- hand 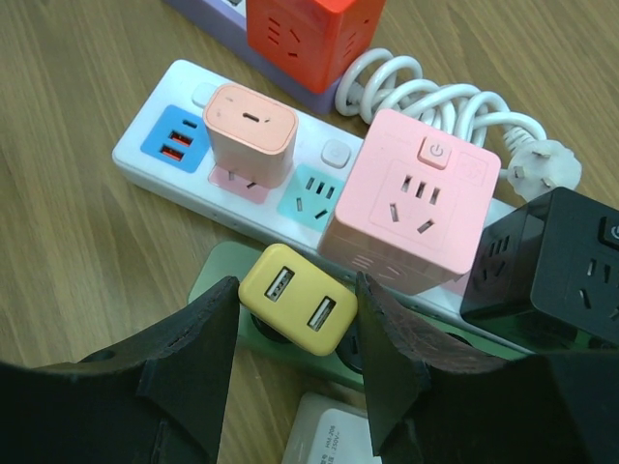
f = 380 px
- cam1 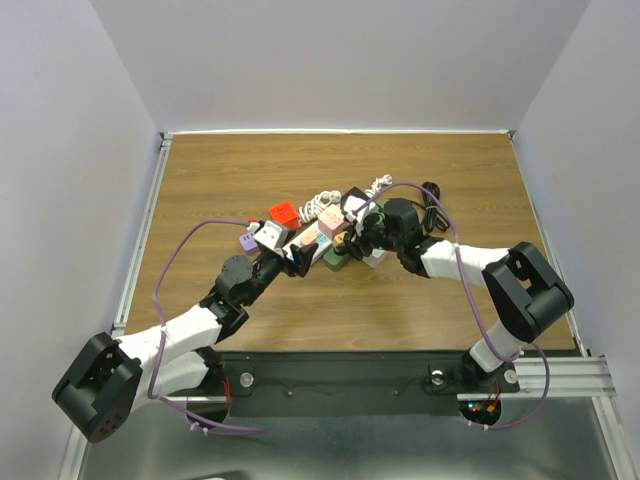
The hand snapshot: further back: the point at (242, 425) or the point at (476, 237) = point at (242, 425)
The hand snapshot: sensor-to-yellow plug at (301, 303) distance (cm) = 13.3
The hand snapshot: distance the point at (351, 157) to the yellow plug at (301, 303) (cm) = 11.6
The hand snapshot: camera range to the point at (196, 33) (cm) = 27.3
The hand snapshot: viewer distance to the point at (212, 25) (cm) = 26.2
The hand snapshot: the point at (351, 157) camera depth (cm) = 22.2
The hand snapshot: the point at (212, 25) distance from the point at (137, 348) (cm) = 25.0
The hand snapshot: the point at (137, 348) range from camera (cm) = 8.0
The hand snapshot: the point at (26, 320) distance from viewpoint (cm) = 20.9
